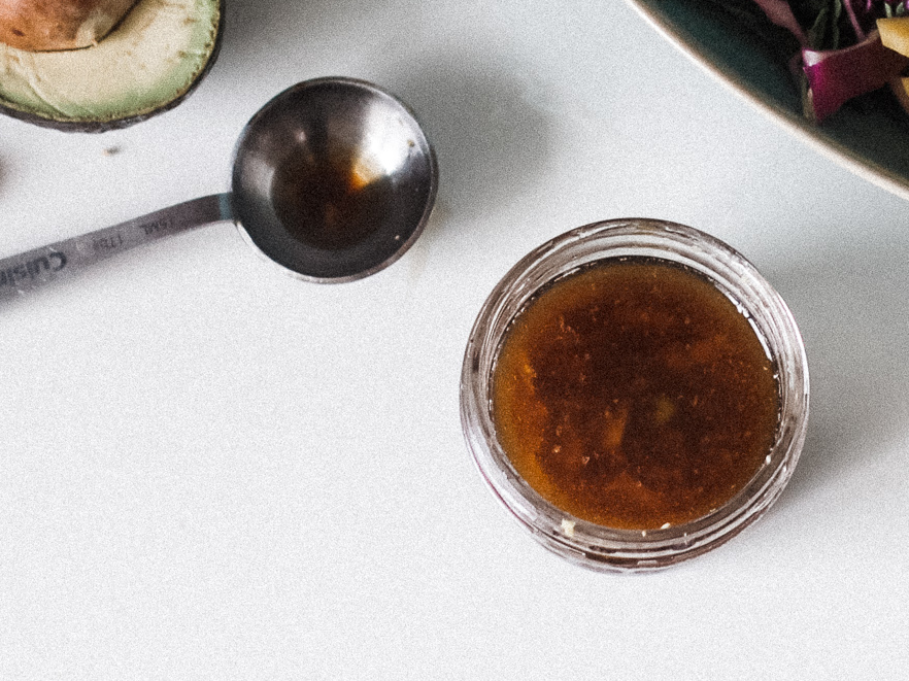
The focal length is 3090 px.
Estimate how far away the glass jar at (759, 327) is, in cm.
63.9
